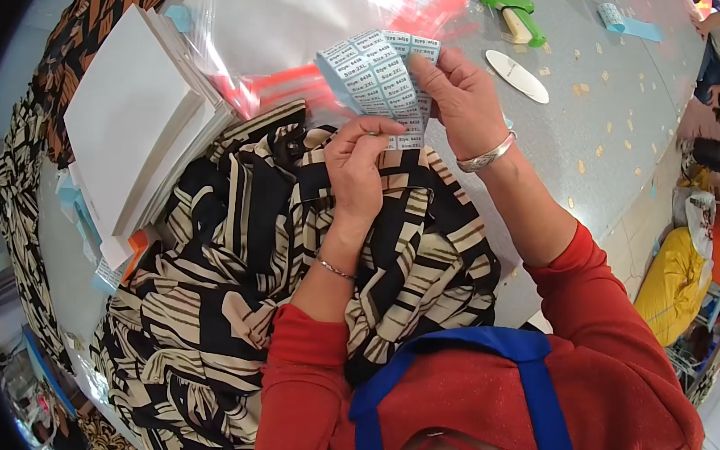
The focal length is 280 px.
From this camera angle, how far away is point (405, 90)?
0.22 metres

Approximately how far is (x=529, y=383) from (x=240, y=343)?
0.31m

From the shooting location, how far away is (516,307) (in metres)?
0.40

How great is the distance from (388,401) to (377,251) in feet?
0.52

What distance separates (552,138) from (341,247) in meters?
0.37

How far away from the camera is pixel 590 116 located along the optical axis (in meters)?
0.33

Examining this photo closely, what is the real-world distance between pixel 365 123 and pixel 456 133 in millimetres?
87

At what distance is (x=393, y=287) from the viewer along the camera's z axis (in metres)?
0.30

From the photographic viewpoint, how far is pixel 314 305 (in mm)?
293

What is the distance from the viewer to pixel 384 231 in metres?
0.30

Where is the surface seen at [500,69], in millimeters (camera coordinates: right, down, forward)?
(207, -240, 329)

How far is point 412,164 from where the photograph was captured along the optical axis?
0.986 ft

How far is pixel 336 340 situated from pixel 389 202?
169mm

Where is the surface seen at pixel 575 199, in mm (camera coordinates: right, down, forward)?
(367, -45, 364)

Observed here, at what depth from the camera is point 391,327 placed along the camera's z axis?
287 millimetres

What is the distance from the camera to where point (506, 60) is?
0.32 metres

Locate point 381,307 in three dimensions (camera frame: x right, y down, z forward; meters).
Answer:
(0.023, 0.090, 0.293)

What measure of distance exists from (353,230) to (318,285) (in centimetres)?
7.3
